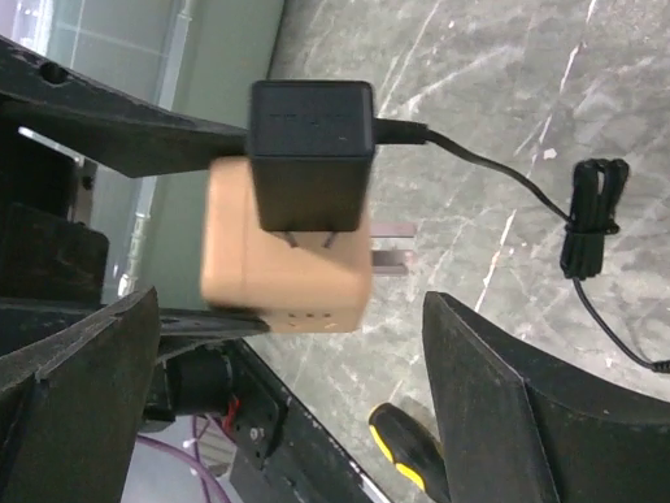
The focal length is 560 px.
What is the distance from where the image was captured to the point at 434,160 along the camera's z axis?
0.394 metres

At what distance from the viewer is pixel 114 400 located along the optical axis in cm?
11.5

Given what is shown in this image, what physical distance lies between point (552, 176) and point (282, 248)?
0.665ft

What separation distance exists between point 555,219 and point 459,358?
23.6cm

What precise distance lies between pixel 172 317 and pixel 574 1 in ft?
0.951

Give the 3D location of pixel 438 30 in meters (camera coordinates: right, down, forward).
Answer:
(0.074, -0.159, 0.401)

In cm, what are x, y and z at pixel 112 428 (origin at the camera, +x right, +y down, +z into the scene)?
(-4.5, 3.6, 11.3)

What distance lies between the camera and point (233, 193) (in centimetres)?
19.2

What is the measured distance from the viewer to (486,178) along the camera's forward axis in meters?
0.360

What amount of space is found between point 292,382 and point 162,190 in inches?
8.38

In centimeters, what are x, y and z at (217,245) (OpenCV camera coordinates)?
(-3.9, -0.2, 18.7)

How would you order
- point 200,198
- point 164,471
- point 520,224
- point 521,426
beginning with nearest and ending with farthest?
point 521,426, point 520,224, point 200,198, point 164,471

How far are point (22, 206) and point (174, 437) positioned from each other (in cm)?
50.1

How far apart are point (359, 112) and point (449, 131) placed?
9.82 inches

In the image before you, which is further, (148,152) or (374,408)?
(374,408)

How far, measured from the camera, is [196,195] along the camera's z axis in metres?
0.552

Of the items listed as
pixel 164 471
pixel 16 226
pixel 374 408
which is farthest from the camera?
pixel 164 471

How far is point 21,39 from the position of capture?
49.9 cm

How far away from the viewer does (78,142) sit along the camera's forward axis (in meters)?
0.198

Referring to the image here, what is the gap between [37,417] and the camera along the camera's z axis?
0.267 feet

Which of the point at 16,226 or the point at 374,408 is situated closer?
the point at 16,226

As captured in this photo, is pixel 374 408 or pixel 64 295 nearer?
pixel 64 295

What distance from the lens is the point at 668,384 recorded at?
27.2 cm
